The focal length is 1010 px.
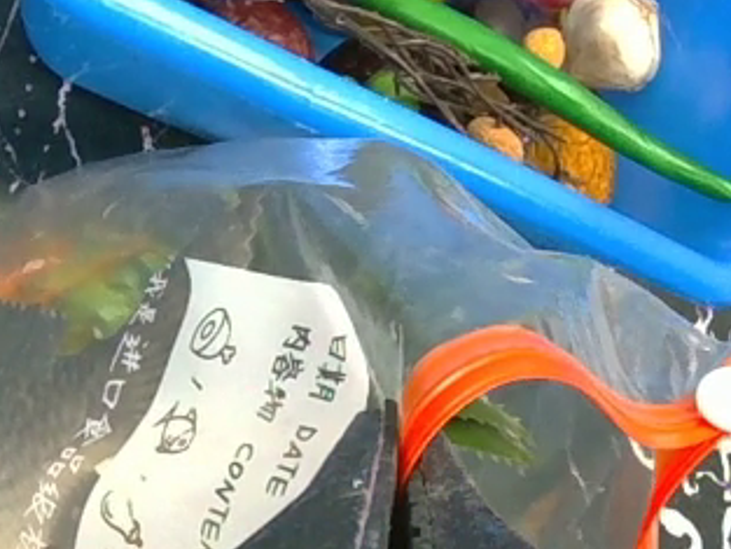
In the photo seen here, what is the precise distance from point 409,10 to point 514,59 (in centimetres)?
4.4

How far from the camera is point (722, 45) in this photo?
1.428 ft

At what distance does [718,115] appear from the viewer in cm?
42.2

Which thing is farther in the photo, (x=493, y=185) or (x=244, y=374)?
(x=493, y=185)

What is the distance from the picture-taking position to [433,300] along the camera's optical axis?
17.4 cm

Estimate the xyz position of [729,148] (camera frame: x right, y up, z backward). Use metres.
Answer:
(0.151, 0.052, -0.411)

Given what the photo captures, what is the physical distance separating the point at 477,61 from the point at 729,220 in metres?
0.12

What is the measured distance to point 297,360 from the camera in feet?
0.56

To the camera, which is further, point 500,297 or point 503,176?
point 503,176

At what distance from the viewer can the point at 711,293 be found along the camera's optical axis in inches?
14.41

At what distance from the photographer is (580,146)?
0.44 meters

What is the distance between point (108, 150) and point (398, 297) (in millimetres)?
245

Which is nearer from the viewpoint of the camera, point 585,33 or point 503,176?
point 503,176

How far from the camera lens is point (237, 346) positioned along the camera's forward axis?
175 mm

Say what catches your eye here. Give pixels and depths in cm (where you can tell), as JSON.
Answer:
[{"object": "zip-top bag", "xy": [143, 414]}, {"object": "orange-red zipper", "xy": [540, 367], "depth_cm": 14.9}]

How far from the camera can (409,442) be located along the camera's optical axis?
12.9 cm

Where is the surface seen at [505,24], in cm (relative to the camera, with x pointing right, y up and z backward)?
(5.8, 10.3, -41.6)

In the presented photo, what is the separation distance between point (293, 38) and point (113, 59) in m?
0.06
